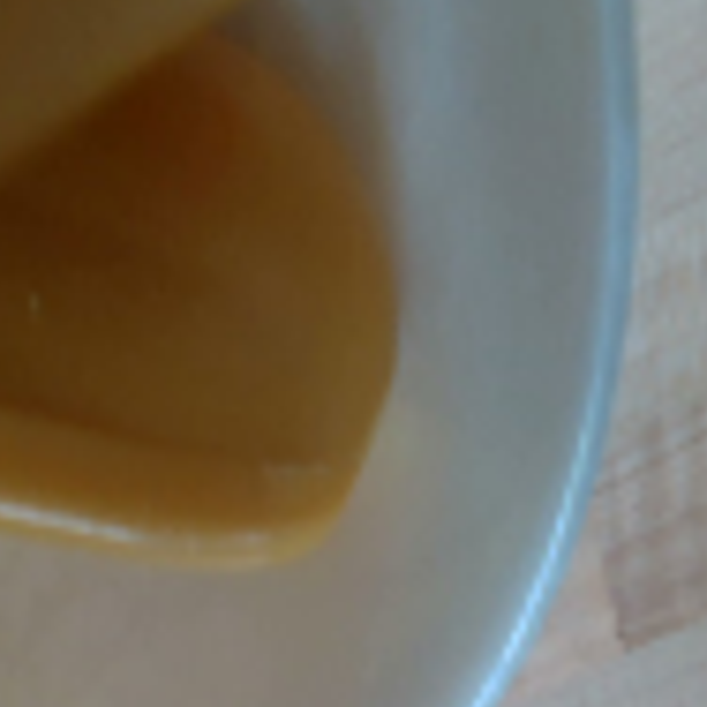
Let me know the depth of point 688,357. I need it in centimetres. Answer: approximately 12.4 centimetres
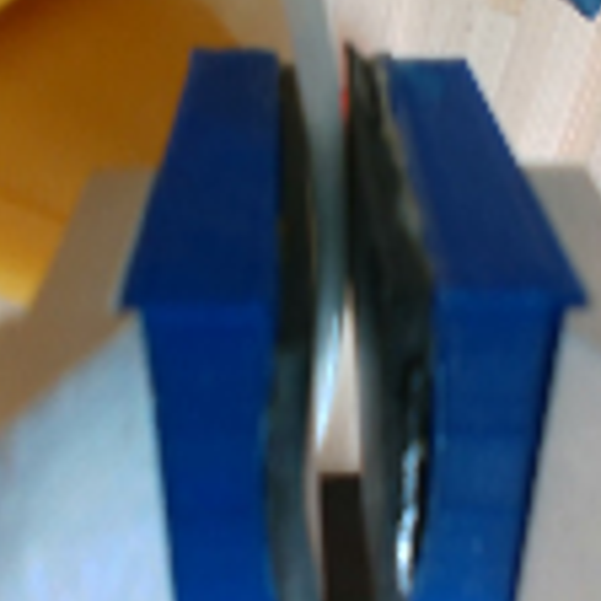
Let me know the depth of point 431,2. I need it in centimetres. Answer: approximately 44.2 centimetres
